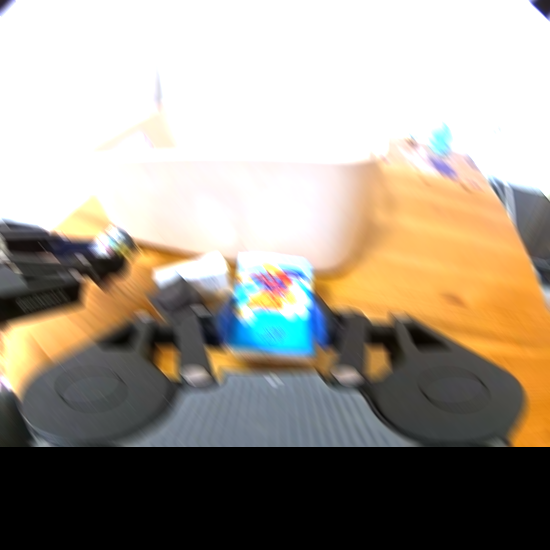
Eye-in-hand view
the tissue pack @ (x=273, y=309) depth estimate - 13.2 centimetres
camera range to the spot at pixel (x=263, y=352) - 12.2 centimetres
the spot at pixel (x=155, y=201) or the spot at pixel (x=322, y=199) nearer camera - The spot at pixel (x=322, y=199)
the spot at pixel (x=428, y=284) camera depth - 21.6 centimetres
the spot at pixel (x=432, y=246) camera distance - 25.3 centimetres
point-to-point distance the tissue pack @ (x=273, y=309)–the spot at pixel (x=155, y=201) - 13.7 centimetres
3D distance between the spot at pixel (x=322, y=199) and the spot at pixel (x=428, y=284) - 14.8 centimetres
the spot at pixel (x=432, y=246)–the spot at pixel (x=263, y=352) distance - 23.3 centimetres
